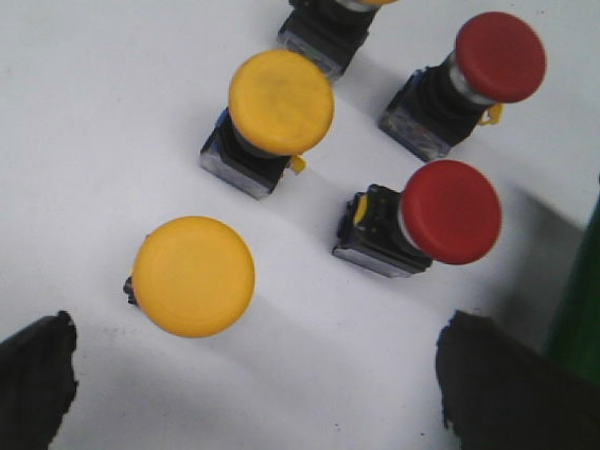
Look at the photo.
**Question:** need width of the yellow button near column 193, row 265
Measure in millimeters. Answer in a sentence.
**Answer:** The yellow button near column 193, row 265 is approximately 38 mm in width.

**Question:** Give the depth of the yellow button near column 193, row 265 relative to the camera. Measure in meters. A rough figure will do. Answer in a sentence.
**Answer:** The yellow button near column 193, row 265 appears at a camera distance of 0.16 m.

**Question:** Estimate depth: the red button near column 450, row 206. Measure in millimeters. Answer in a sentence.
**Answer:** The range from the camera to the red button near column 450, row 206 is 187 mm.

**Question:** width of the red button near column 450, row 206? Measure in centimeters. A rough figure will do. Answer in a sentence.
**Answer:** Edge to edge, the red button near column 450, row 206 spans 4 cm.

